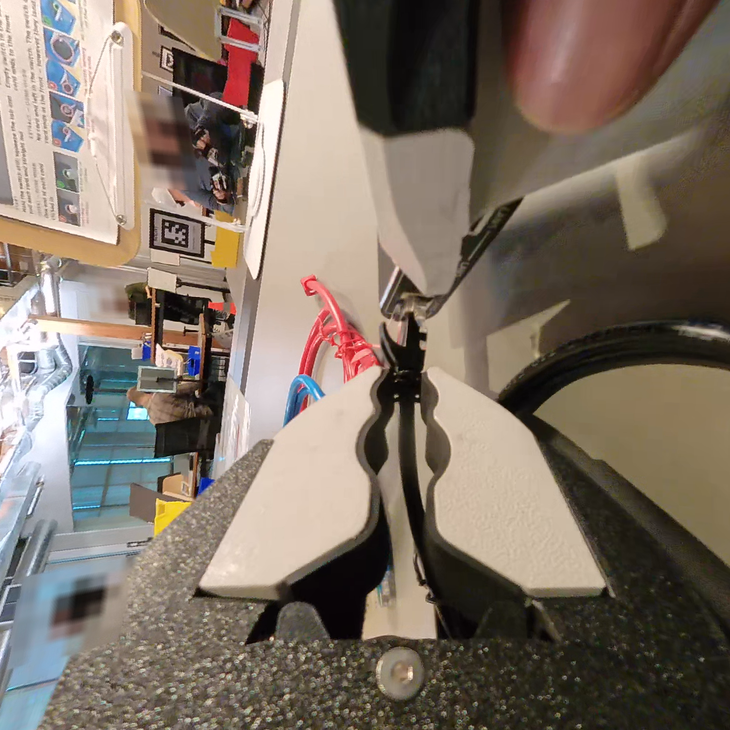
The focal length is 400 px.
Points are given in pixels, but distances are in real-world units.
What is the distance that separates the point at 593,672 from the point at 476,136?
77 mm

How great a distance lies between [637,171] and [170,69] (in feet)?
16.699

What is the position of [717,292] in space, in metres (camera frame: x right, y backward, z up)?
(0.076, -0.079, 0.015)

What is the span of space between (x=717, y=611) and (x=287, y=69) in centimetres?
57.1

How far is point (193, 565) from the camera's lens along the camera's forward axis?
0.066 meters

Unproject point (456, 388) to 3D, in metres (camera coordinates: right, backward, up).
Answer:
(0.027, -0.111, -0.007)

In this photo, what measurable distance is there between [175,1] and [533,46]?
6.527ft

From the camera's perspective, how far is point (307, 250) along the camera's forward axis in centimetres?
36.8

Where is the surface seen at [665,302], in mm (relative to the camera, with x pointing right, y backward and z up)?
(71, -89, 14)

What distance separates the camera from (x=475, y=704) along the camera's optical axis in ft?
0.137

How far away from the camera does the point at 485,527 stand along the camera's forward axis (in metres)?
0.068

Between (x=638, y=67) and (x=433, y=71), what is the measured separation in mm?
23

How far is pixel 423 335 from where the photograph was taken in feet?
0.425

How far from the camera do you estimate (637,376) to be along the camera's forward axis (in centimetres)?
9.2

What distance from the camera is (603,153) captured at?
0.067 m

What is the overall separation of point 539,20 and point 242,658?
8.4 cm

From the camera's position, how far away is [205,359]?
449.5 cm

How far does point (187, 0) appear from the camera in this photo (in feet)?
5.167
